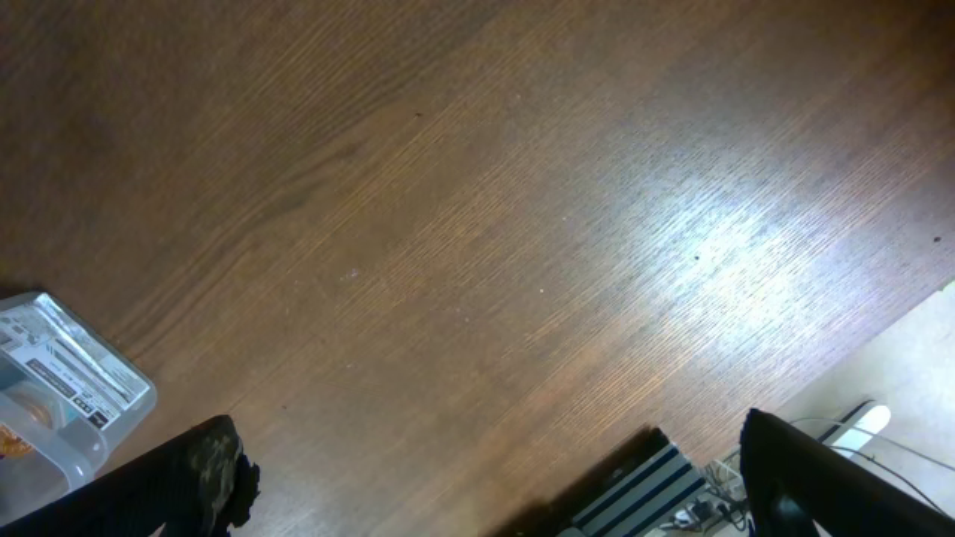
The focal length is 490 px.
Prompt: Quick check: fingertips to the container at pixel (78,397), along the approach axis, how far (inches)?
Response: 6.2 inches.

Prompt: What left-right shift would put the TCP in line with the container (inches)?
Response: Left 9.4 inches.

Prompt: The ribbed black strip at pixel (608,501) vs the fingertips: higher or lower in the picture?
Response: Lower.

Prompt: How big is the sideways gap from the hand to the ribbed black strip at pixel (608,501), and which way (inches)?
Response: Right 4.3 inches.

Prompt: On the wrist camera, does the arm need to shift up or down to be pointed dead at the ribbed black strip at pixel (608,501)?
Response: Down.

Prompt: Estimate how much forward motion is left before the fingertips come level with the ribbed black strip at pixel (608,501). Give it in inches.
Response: 8.2 inches.

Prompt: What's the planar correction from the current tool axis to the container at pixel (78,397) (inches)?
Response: Left 9.4 inches; down 4.8 inches.

